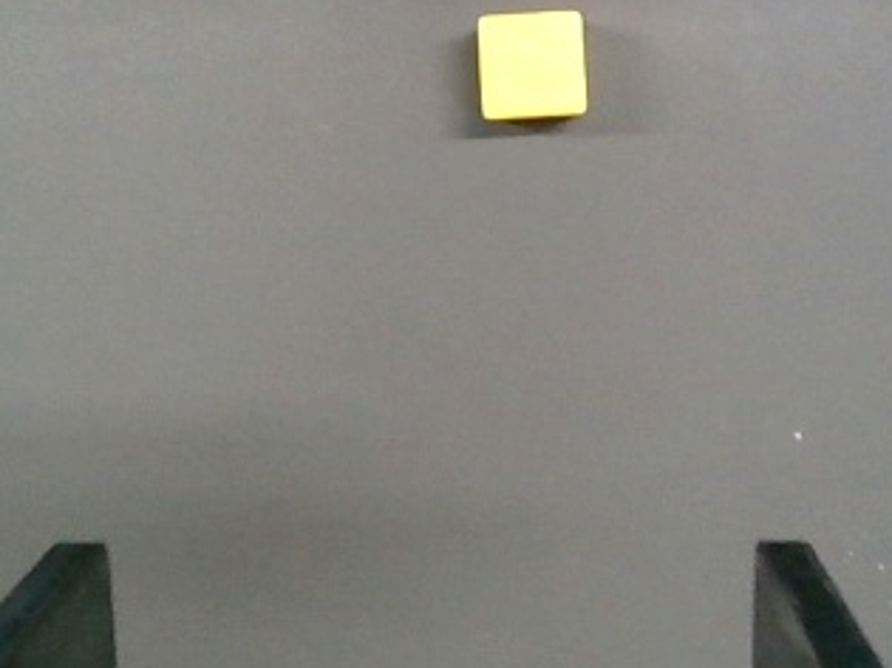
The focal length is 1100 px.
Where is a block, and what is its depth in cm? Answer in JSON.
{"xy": [528, 55], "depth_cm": 53.1}
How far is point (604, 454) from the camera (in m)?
0.594
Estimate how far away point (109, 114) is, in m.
0.592
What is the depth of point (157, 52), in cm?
58.9
